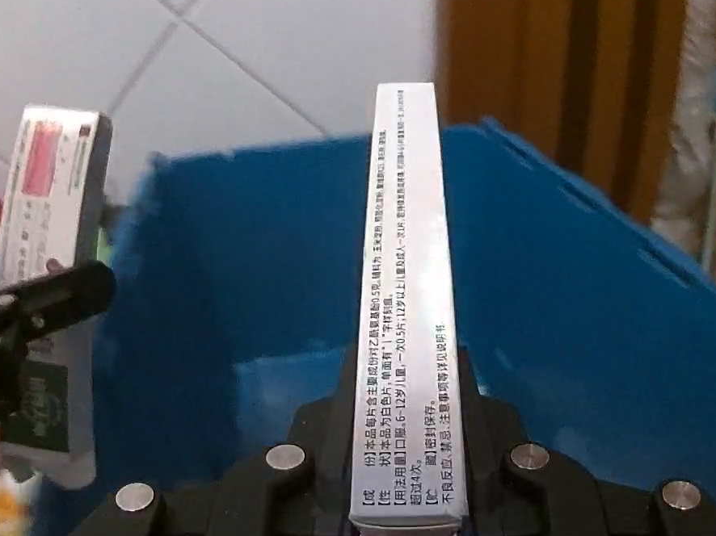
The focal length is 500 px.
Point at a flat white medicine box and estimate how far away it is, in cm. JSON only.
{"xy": [410, 293], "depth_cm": 10.3}
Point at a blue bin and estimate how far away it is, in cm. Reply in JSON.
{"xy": [620, 325], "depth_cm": 35.6}
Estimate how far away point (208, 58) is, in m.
0.76
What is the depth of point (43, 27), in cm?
63.6
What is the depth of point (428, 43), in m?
0.87
